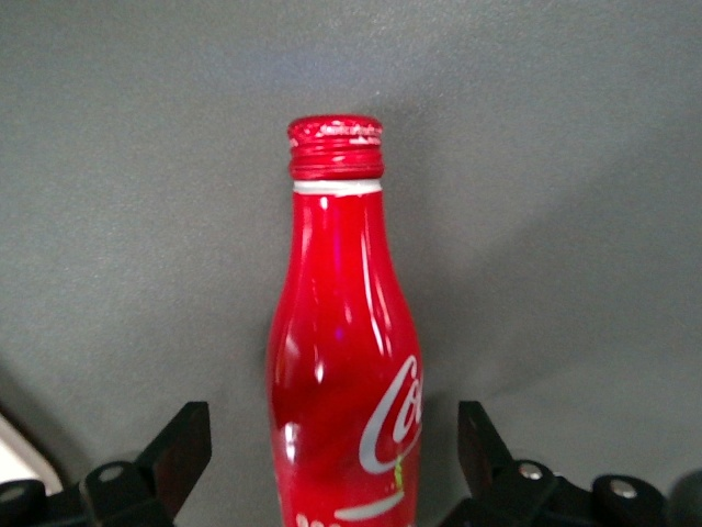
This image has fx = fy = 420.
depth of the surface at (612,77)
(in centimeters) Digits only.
15
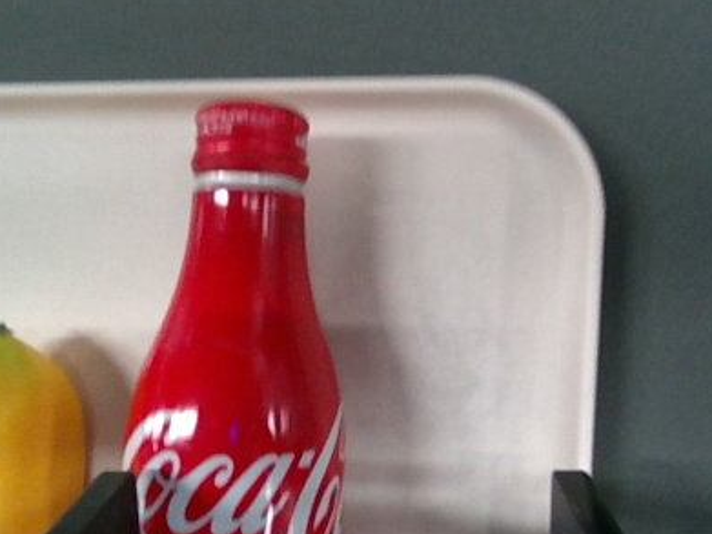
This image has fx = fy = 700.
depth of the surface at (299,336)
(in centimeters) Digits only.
16
